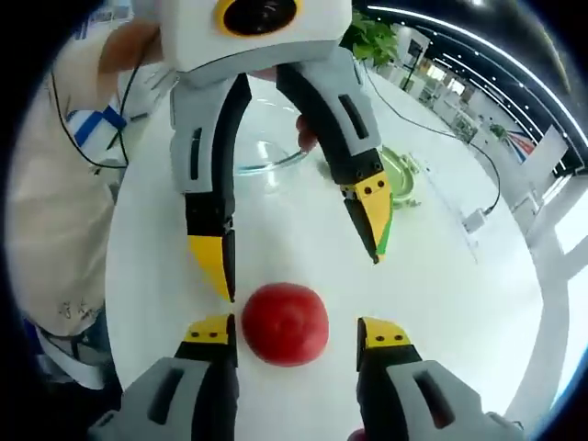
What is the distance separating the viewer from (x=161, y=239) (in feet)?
0.573

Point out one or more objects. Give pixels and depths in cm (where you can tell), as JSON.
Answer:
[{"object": "white tabletop", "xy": [441, 276], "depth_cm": 23.1}, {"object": "clear glass container", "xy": [266, 152]}, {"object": "round red tomato", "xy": [285, 323], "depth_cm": 12.2}]

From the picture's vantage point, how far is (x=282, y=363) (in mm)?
117

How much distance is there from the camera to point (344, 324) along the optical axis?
0.573 feet

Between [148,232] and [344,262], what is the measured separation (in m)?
0.233

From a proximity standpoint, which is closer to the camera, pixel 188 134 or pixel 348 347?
pixel 188 134

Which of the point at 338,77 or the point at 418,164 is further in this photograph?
the point at 418,164

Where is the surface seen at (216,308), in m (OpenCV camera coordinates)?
(-0.083, 0.076, 0.157)

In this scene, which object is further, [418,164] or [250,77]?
[250,77]

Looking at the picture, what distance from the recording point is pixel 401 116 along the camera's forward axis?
543 mm

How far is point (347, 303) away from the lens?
0.615 ft

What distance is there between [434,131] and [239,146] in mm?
729

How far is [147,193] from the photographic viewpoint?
19.8cm

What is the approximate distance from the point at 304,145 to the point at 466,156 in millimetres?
861

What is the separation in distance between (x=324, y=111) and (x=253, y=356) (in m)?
0.194

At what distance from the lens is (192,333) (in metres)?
0.073

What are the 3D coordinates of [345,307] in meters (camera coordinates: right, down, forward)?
(0.041, 0.083, 0.185)

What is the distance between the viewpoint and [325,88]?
0.084 m
